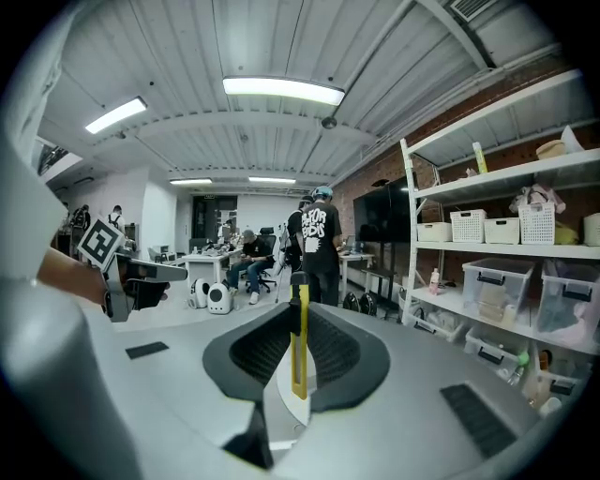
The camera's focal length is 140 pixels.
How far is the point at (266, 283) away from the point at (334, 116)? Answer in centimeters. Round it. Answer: I'd say 343 centimeters.
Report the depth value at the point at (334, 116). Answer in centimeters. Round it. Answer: That's 179 centimeters.
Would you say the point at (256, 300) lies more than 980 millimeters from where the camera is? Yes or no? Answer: yes
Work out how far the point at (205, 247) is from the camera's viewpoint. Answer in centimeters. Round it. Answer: It's roughly 199 centimeters from the lens.
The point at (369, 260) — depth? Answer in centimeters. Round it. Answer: Its depth is about 238 centimeters.
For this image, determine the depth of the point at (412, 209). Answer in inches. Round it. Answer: Roughly 41 inches.
